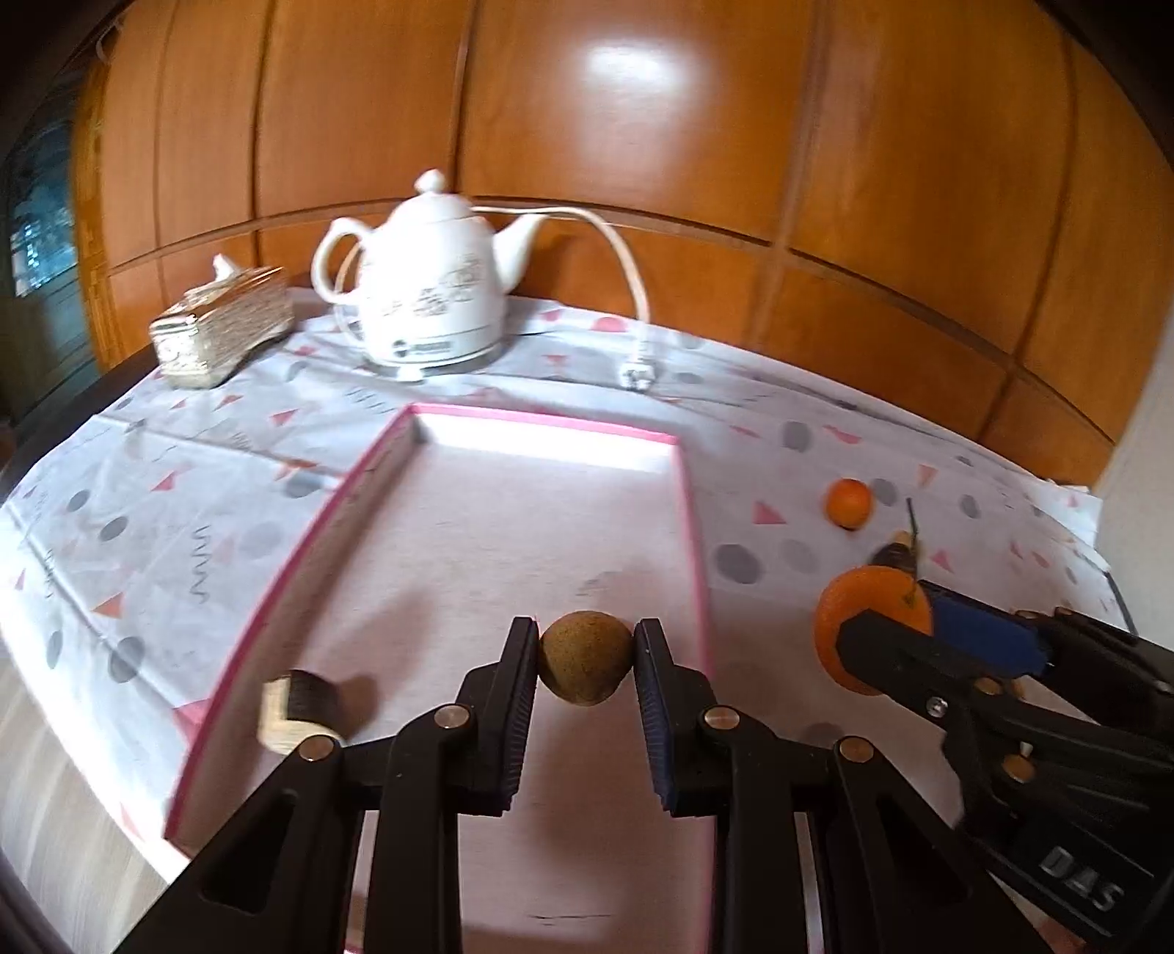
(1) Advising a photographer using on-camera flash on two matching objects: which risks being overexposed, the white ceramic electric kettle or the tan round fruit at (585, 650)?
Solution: the tan round fruit
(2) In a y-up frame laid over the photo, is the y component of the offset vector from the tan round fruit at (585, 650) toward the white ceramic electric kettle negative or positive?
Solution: positive
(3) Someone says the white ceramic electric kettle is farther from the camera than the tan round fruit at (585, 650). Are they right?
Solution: yes
